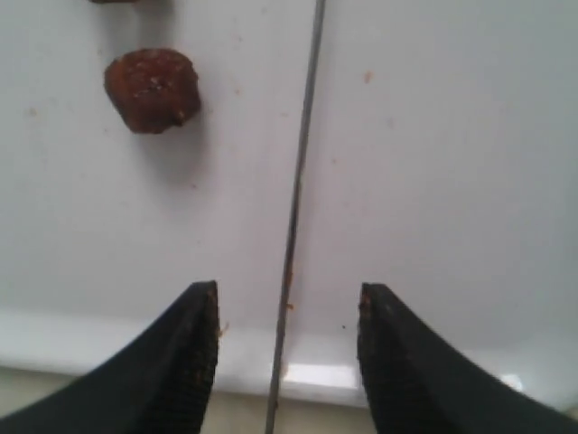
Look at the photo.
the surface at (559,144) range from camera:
0.12 m.
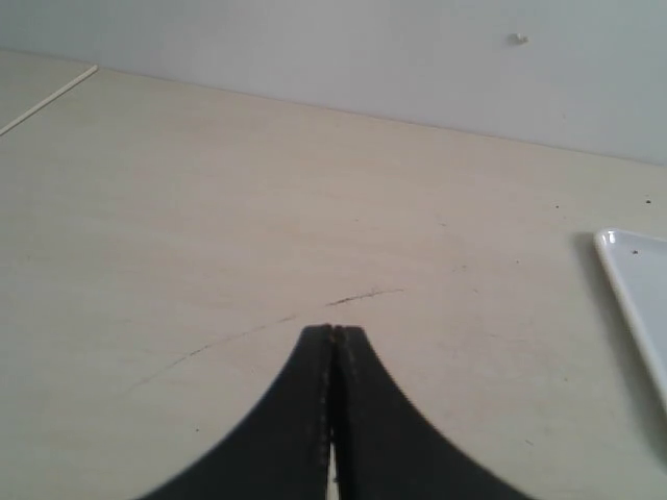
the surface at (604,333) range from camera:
0.39 m.
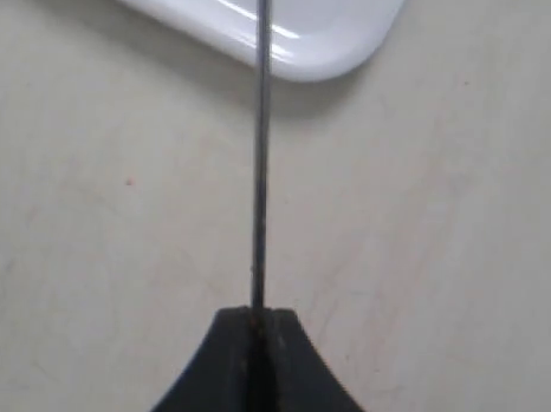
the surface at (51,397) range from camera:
0.21 m.
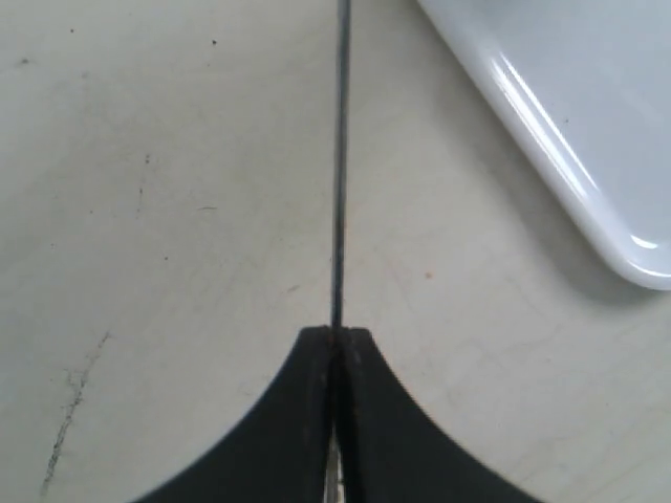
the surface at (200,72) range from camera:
0.20 m.
